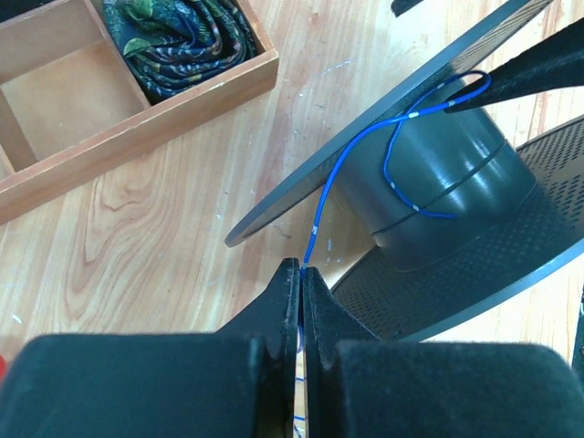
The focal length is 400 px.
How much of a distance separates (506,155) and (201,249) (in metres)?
0.202

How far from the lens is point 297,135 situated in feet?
0.978

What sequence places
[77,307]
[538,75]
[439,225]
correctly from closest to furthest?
[538,75] < [439,225] < [77,307]

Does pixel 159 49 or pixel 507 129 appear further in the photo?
pixel 507 129

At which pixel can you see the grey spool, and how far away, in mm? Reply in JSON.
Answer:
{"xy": [439, 173], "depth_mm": 163}

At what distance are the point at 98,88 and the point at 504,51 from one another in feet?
1.050

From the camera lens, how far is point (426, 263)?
17.1 cm

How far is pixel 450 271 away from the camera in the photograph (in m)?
0.152

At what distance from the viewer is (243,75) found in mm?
250

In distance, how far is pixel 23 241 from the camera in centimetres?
27.3

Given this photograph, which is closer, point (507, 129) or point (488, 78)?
point (488, 78)

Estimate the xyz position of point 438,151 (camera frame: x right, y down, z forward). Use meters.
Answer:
(0.061, -0.028, 0.162)

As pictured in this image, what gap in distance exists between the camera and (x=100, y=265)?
0.276m

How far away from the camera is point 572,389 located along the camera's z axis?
31 mm

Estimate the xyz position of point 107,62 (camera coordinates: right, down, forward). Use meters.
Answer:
(-0.132, -0.112, 0.286)

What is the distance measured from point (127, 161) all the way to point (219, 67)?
3.74 inches

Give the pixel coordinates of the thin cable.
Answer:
(331, 182)

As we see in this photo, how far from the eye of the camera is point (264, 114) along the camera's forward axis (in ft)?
0.975

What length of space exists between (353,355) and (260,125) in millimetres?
277
